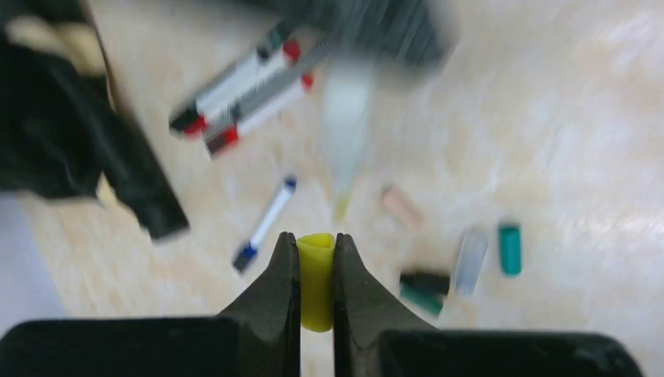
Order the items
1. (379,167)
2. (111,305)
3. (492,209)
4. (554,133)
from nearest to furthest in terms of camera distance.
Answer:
(554,133)
(492,209)
(379,167)
(111,305)

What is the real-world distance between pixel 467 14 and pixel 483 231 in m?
0.13

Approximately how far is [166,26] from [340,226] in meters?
0.20

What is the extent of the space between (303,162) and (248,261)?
0.10m

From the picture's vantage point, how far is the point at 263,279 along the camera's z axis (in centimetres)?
9.6

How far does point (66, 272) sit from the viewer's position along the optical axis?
1.637 ft

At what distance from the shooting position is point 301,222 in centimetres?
32.4

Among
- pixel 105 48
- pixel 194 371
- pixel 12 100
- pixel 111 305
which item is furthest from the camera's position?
pixel 111 305

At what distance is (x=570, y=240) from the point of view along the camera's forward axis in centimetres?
24.7

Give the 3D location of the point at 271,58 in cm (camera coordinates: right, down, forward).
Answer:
(-4.0, -8.7, 27.5)

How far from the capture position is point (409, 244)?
29.2 centimetres

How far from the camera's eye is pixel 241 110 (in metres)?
0.30

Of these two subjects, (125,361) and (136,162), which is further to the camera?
(136,162)

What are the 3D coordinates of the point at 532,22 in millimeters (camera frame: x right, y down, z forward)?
(105, -87, 219)

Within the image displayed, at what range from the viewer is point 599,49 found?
0.694 ft

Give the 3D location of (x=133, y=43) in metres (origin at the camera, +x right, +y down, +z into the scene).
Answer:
(-0.163, -0.119, 0.335)

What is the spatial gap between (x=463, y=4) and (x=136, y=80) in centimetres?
26.6

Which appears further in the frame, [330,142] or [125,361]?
[330,142]

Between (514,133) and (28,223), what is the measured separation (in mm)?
554

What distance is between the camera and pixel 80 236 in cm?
46.1

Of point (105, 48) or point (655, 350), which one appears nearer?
point (655, 350)

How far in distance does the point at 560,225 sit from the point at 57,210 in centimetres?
50.0

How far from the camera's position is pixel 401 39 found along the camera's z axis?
3.52 inches
